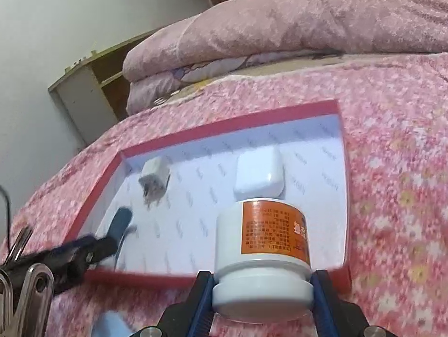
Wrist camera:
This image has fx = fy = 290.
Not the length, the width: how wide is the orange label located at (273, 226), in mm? Somewhere near 26 millimeters.
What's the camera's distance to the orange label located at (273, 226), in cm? Close to 11.2 centimeters.
